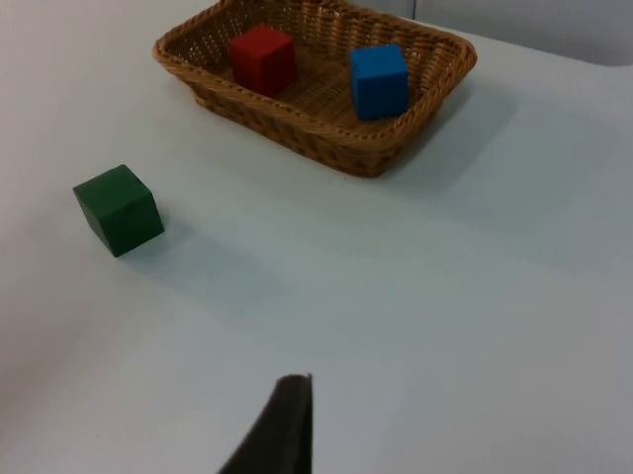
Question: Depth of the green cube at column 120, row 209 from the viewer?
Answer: 49.4 centimetres

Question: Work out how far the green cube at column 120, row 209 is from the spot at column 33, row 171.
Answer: 16.4 centimetres

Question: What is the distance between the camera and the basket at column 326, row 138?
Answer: 53.0 centimetres

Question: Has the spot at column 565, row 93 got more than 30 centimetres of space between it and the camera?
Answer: yes

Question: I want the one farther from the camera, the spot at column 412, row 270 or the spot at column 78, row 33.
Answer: the spot at column 78, row 33

